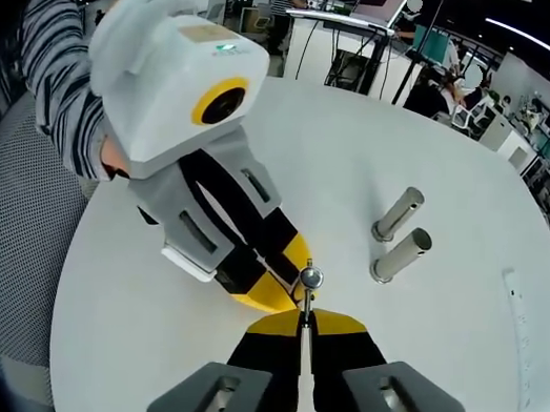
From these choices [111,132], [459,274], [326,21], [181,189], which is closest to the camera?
[111,132]

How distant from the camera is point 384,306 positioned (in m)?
0.165

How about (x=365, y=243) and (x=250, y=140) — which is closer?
(x=365, y=243)

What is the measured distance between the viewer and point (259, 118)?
31.4cm

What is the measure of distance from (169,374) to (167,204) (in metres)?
0.125

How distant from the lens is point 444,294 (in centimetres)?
17.3

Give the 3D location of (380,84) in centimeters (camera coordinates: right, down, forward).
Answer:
(87.5, -105.6, 155.3)

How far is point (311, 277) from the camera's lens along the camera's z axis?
4.40 inches

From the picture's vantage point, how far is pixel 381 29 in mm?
338

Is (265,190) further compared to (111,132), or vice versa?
(265,190)

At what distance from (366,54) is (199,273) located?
2009 millimetres

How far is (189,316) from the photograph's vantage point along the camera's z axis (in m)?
0.145

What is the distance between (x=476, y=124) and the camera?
214.8cm

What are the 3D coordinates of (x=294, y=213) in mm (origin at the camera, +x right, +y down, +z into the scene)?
(19, 8, 216)

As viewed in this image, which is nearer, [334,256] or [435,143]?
[334,256]

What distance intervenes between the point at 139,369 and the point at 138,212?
14.6 centimetres

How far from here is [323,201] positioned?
9.05 inches

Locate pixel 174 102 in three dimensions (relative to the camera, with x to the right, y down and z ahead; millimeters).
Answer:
(-36, -36, 67)

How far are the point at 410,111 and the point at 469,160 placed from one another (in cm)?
19.6

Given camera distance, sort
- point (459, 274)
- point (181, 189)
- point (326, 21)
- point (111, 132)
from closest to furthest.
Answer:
1. point (111, 132)
2. point (181, 189)
3. point (459, 274)
4. point (326, 21)

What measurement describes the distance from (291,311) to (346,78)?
270.7cm

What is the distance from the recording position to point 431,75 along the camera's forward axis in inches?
64.13

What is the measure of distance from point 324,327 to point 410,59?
2.143 meters
